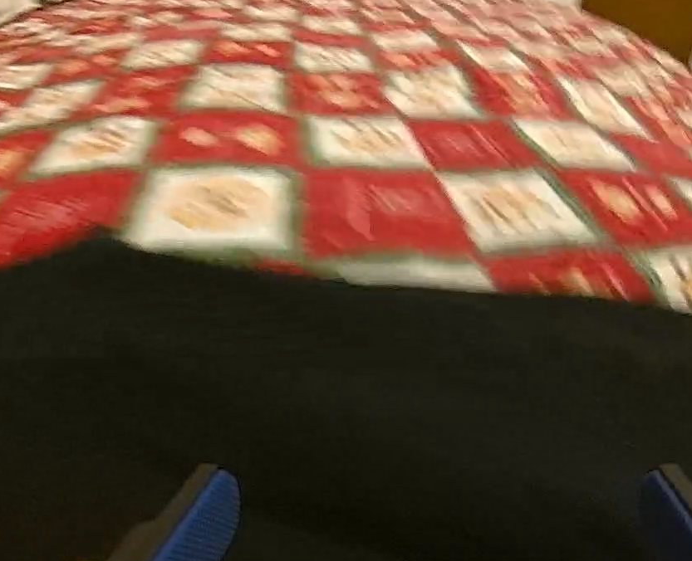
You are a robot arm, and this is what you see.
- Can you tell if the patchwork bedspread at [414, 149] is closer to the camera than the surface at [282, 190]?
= no
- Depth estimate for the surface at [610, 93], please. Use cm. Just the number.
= 52.7
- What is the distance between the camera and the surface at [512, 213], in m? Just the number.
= 0.283
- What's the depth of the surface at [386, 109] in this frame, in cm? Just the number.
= 40.5
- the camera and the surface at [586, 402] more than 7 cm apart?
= yes
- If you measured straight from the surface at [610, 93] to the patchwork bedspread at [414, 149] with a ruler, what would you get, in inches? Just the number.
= 13.8
